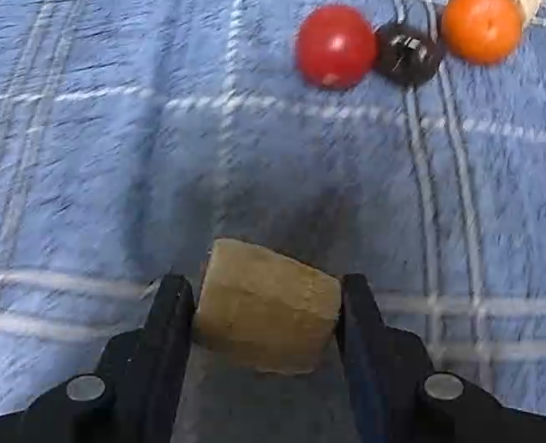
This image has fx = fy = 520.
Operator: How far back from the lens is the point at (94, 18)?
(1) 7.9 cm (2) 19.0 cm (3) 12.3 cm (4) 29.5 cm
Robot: (2) 19.0 cm
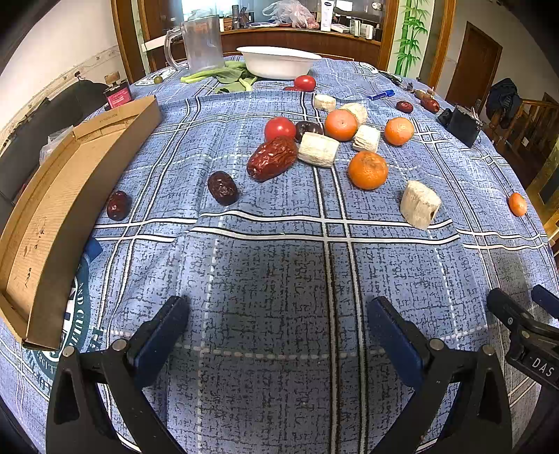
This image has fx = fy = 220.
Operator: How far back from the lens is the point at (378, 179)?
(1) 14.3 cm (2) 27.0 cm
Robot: (1) 14.3 cm
